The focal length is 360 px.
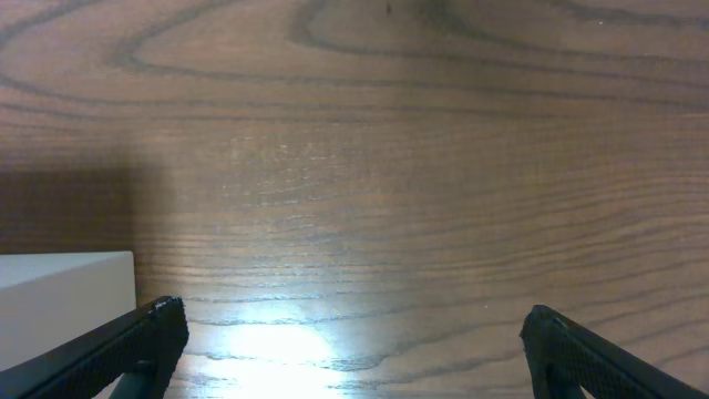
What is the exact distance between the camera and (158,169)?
26.3 centimetres

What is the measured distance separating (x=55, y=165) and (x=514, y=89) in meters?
0.34

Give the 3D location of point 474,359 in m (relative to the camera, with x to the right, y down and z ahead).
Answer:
(0.087, 0.113, 0.251)

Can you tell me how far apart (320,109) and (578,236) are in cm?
19.8

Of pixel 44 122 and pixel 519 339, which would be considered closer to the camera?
pixel 519 339

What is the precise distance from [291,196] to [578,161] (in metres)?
0.20

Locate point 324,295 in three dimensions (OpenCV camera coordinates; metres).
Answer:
(-0.019, 0.070, 0.257)

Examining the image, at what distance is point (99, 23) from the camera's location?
26.4 cm

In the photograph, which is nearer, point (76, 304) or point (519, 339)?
point (76, 304)

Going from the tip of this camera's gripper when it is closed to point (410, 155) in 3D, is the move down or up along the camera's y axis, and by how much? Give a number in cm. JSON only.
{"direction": "up", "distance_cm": 6.4}

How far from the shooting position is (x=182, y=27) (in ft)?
0.85

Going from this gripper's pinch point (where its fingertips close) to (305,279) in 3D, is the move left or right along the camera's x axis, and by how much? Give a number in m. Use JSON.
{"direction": "left", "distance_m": 0.033}

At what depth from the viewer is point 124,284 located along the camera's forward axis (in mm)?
255

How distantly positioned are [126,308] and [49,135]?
0.471 ft

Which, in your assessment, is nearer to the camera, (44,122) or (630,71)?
(630,71)

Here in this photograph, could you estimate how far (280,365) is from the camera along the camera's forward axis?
0.856 feet

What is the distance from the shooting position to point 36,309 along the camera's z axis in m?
0.18

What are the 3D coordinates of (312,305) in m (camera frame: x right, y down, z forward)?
(-0.027, 0.077, 0.258)

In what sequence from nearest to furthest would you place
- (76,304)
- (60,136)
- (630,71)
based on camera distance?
(76,304)
(630,71)
(60,136)

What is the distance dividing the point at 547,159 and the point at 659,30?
11.1cm

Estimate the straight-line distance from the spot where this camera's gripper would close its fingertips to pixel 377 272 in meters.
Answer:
0.16

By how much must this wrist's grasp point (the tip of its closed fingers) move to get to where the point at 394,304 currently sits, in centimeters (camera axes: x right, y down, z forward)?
(3.1, 4.0, 15.9)

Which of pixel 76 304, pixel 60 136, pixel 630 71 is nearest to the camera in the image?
pixel 76 304

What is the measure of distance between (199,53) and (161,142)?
2.78 inches

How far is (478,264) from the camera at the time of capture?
0.25m

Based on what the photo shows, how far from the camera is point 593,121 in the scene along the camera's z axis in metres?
0.24

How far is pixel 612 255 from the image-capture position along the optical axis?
9.54 inches
